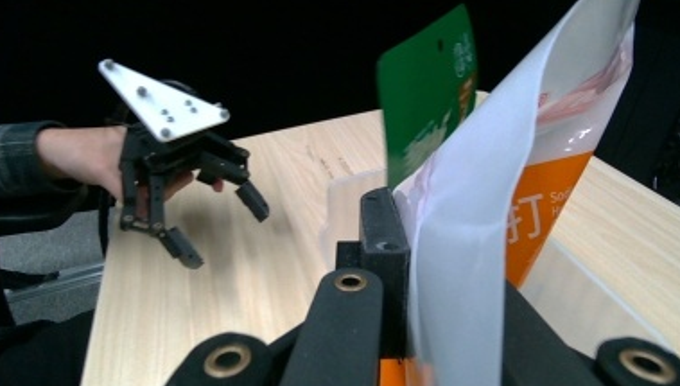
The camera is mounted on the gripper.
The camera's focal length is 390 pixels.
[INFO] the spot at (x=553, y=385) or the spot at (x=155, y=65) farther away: The spot at (x=155, y=65).
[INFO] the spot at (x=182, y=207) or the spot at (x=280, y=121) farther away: The spot at (x=280, y=121).
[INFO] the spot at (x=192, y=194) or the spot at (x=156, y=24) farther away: The spot at (x=156, y=24).
